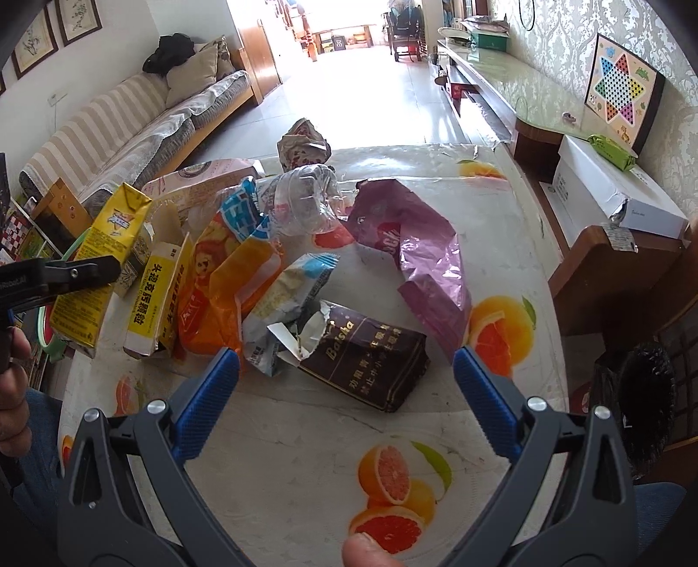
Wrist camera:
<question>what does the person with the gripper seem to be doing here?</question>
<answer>they seem to be picking up and sorting empty packaging and wrappers on a table.</answer>
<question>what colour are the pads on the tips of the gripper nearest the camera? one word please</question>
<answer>blue</answer>
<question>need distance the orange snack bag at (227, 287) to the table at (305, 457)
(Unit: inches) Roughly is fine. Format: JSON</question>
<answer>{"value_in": 5}</answer>
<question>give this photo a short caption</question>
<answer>gripper over a messy table of packaging</answer>
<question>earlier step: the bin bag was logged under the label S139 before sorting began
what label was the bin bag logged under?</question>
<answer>label S139</answer>
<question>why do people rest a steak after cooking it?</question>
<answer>resting lets the juices settle back into the meat so fewer run out when it's cut.</answer>
